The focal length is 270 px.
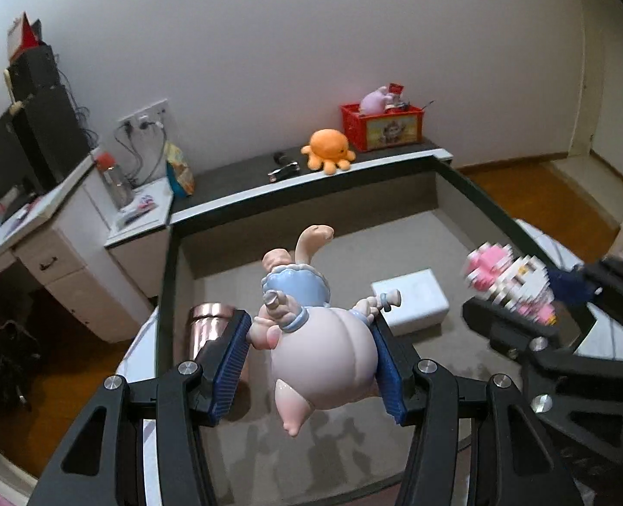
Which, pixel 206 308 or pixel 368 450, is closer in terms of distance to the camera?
pixel 368 450

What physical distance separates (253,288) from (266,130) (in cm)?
104.2

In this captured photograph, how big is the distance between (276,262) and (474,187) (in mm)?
198

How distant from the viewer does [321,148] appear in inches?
36.15

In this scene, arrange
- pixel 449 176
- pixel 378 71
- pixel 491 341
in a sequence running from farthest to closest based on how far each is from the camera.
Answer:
pixel 378 71 → pixel 449 176 → pixel 491 341

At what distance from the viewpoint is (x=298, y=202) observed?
0.803 feet

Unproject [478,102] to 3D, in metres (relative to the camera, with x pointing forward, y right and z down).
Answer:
(1.211, 1.041, -0.918)

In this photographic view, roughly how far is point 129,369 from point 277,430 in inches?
5.73

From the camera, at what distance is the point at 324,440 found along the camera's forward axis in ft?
0.445

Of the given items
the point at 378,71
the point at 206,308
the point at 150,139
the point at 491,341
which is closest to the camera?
the point at 491,341

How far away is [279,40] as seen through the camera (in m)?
0.816

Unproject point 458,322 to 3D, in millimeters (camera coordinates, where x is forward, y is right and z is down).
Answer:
(179, 114, 54)

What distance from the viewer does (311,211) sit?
25.1 centimetres

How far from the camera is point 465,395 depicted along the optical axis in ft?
0.211

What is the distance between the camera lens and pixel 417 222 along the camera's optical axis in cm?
26.3

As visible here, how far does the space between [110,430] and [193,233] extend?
208 mm

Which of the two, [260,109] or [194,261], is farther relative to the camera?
[260,109]

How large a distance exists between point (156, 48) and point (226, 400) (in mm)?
1194

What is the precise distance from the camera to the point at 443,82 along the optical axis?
1.093 meters

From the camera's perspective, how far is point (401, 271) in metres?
0.223

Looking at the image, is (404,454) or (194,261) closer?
(404,454)

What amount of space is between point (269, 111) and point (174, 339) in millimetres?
1101

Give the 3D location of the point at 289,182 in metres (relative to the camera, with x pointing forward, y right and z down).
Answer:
(0.925, -0.078, -0.253)
